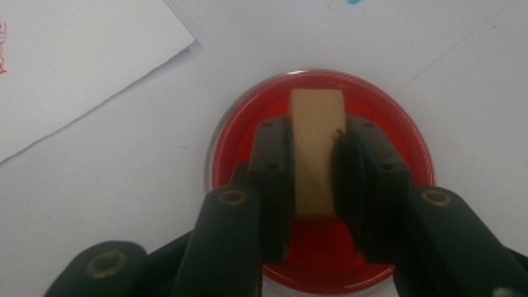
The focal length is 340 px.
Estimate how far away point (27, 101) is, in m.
0.125
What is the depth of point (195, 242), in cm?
6.1
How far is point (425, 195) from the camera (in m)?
0.073
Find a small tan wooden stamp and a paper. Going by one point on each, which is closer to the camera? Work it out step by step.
Small tan wooden stamp: pixel (316, 142), depth ≈ 9.6 cm
Paper: pixel (55, 57), depth ≈ 13.1 cm
Compare the depths: 9.6 < 13.1
Answer: small tan wooden stamp
